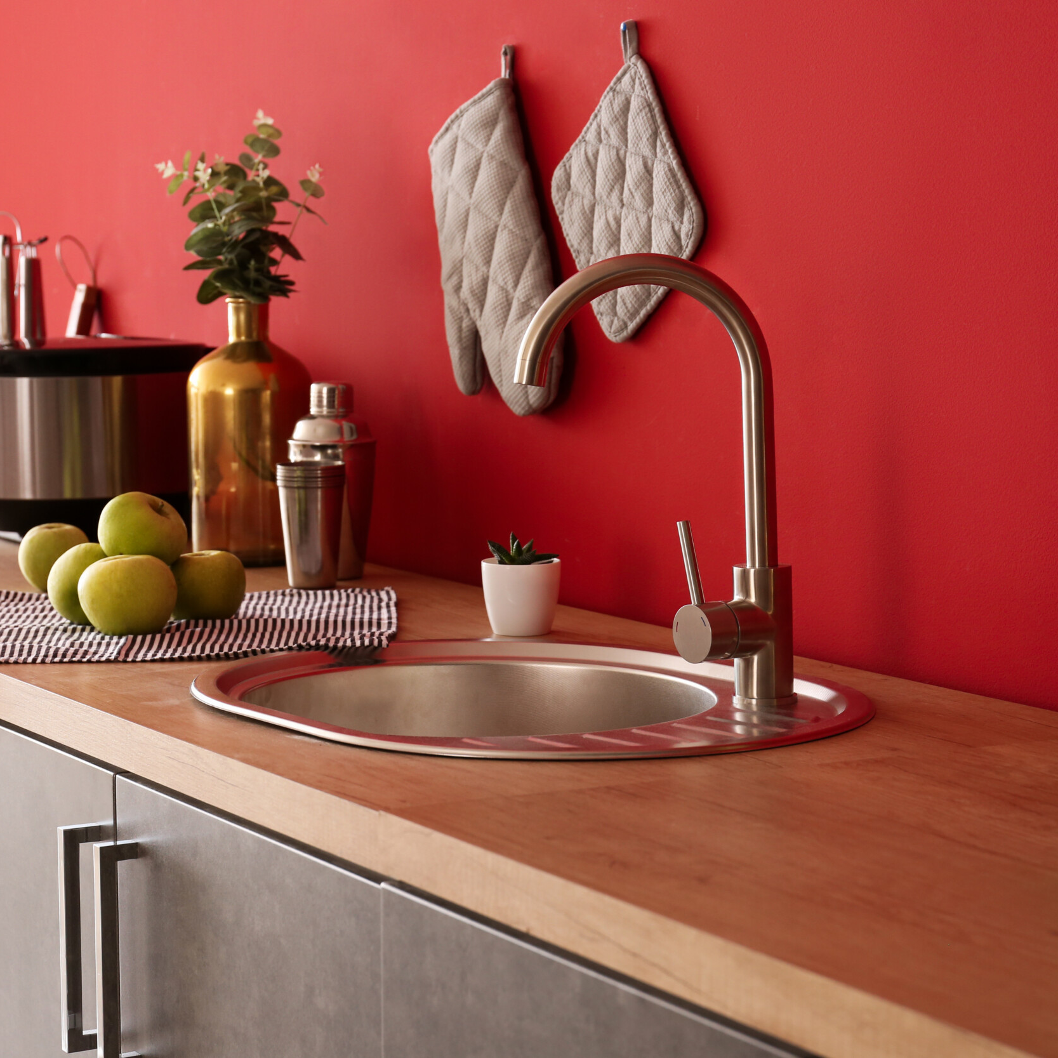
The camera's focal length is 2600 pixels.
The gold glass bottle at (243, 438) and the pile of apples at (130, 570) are 1.2 ft apart.
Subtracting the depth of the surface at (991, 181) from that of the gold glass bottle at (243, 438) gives 1.9 ft.
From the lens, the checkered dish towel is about 7.3 ft away.
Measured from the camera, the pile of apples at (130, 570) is 7.3 ft away.
